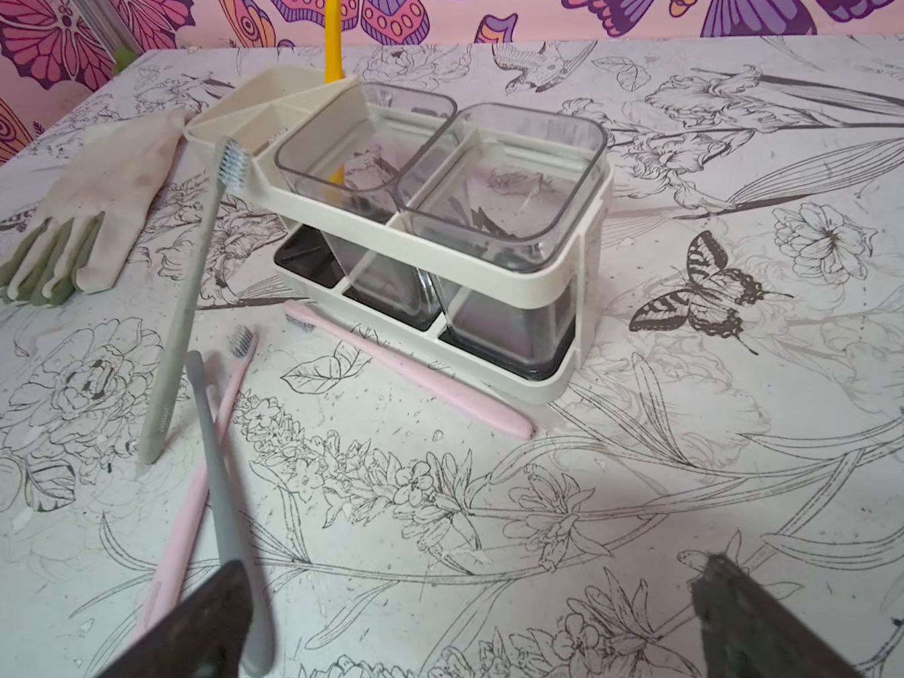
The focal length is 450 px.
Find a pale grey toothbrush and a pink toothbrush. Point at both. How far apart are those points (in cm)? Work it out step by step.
Pale grey toothbrush: pixel (221, 490), depth ≈ 25.1 cm
Pink toothbrush: pixel (450, 389), depth ≈ 25.4 cm
Offset in the image plane ≈ 13.6 cm
Depth offset = 25.4 - 25.1 = 0.3 cm
Straight-line distance = √(offset in the image plane² + depth offset²) = √(13.6² + 0.3²) = 13.6 cm
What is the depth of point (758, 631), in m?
0.077
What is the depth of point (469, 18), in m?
0.524
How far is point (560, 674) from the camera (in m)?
0.184
